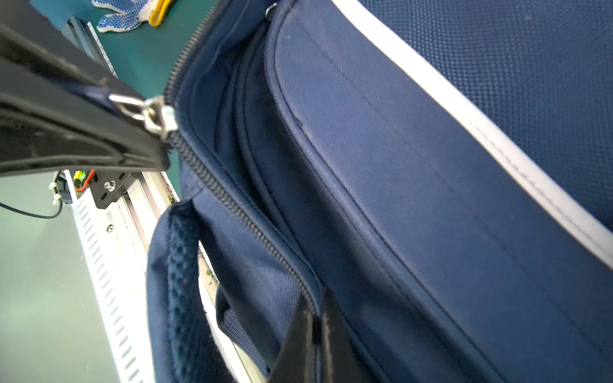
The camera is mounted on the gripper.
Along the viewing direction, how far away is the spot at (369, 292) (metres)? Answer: 0.094 m
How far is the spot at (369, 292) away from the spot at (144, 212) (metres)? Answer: 0.277 m
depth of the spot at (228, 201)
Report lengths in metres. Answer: 0.082 m
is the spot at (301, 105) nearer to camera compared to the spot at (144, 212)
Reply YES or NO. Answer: YES
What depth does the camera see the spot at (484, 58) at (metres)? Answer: 0.081 m
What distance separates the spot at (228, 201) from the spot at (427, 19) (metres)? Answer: 0.105 m
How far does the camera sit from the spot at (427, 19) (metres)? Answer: 0.087 m
